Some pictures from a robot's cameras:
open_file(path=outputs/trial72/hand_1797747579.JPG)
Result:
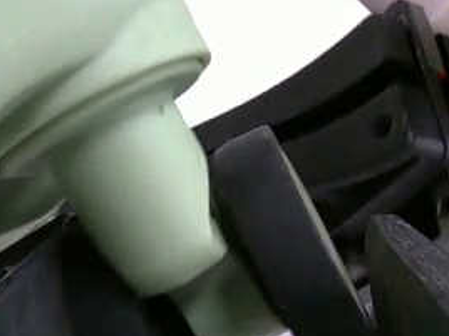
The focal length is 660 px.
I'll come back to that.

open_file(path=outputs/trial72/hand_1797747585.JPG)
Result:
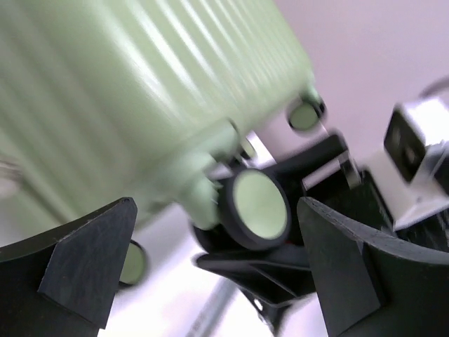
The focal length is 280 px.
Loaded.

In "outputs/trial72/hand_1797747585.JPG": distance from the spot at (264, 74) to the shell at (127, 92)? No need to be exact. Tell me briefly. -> It's about 16cm.
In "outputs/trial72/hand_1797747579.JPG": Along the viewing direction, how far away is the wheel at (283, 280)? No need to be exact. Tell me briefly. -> Approximately 12cm.
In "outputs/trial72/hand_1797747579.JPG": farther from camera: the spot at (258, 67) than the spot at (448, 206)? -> yes
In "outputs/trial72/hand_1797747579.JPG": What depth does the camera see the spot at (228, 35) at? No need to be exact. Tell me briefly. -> Roughly 46cm from the viewpoint.
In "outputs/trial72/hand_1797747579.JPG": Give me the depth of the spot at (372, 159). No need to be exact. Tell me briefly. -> It's 18cm away.
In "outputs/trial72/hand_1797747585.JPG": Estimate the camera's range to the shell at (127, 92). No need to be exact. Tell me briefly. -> Maybe 17cm.
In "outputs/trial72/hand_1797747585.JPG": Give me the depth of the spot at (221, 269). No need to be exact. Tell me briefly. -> About 20cm.
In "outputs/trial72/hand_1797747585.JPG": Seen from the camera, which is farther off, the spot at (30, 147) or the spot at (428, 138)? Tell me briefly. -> The spot at (30, 147) is further away.
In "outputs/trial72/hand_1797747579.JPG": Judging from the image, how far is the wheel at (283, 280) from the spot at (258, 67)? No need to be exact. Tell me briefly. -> roughly 35cm
